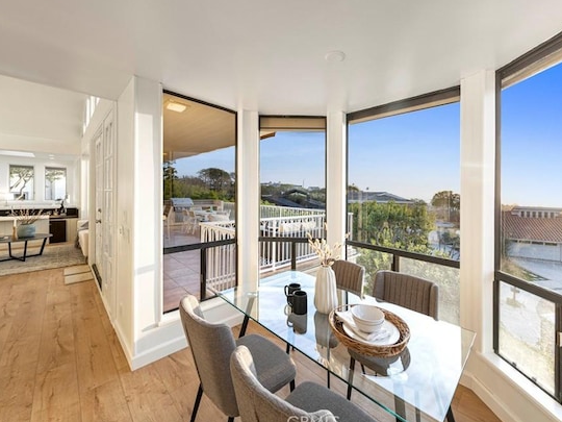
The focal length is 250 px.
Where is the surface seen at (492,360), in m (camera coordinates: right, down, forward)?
(1.57, 1.10, 1.80)

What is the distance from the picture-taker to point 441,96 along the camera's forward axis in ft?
7.36

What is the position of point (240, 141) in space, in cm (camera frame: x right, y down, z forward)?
(-47, -84, 308)

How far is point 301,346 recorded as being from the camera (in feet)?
4.50

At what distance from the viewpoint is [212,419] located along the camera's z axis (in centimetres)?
174

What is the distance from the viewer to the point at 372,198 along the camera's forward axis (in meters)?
2.89

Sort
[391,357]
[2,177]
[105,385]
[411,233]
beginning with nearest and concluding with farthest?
[391,357], [105,385], [411,233], [2,177]

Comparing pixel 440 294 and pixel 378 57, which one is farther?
pixel 440 294

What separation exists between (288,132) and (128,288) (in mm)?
2424

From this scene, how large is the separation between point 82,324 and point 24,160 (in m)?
8.42

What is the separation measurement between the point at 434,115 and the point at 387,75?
733mm

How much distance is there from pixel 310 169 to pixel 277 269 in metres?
1.46

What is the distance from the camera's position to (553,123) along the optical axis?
1.53m

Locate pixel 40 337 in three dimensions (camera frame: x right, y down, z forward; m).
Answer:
(-2.48, 1.30, 2.78)

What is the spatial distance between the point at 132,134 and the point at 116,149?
2.09 ft

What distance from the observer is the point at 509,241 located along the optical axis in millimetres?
1812

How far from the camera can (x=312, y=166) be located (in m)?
3.26

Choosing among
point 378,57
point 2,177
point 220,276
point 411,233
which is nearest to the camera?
point 378,57

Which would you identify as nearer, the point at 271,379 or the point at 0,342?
the point at 271,379

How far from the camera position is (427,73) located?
1.94 metres

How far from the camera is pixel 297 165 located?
3.29 metres

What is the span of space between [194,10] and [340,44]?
0.87 meters
